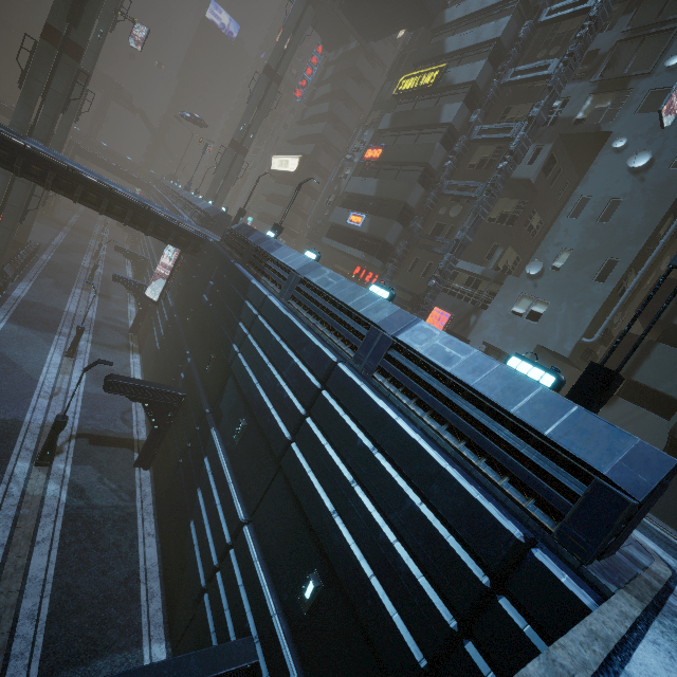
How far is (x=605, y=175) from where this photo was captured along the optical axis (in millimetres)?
17984

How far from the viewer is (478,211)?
2073 cm

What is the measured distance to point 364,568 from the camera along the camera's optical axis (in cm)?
703

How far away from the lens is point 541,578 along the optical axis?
4.89 m

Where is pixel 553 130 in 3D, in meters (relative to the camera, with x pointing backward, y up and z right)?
(-21.00, 12.90, 13.35)

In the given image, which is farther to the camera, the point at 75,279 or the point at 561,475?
the point at 75,279

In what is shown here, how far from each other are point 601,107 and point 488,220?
26.6ft

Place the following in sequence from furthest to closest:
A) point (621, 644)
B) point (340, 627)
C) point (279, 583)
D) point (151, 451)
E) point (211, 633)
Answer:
point (151, 451) → point (211, 633) → point (279, 583) → point (340, 627) → point (621, 644)

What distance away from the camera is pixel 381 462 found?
752cm

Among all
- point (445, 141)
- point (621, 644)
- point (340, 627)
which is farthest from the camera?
point (445, 141)

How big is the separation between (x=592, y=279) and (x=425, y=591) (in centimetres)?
1736

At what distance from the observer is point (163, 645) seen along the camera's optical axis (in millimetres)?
11789

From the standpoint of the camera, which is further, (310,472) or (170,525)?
(170,525)

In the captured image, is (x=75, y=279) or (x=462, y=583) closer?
(x=462, y=583)

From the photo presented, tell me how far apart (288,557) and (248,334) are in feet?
28.5

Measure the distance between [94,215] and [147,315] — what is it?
5994cm

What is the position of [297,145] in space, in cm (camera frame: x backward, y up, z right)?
(-4869, 2777, -586)

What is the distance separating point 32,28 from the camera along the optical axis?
79.9 meters

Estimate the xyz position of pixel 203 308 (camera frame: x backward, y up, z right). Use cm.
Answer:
(-1995, 178, -795)

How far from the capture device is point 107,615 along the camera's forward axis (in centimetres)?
1176

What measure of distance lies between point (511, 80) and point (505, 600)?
28376 millimetres

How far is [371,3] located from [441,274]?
3045cm

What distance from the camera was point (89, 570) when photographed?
1268 cm
